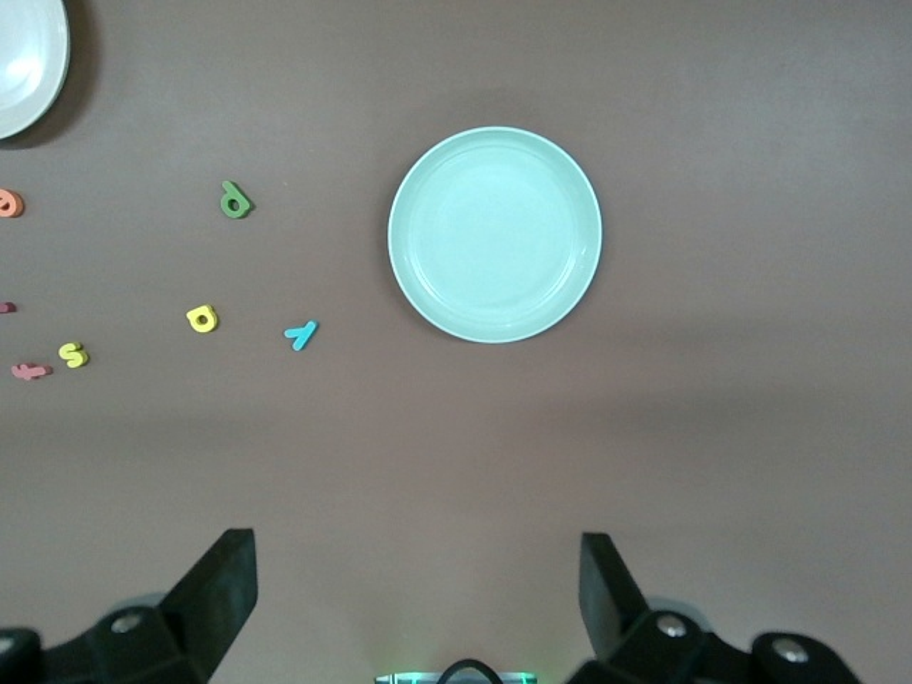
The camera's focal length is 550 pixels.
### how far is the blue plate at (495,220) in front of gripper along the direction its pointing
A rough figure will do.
38 centimeters.

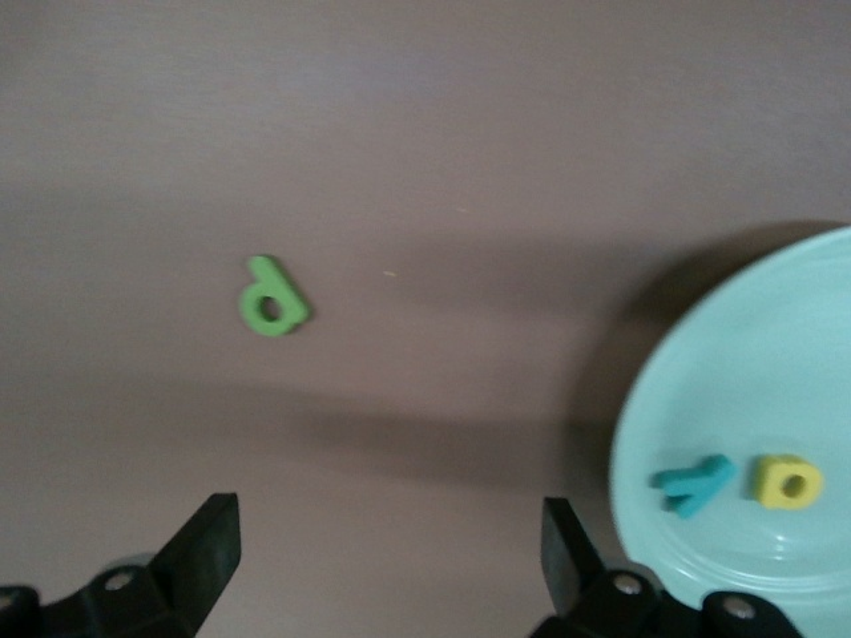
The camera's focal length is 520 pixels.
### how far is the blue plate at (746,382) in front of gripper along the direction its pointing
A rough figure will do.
6 centimeters.

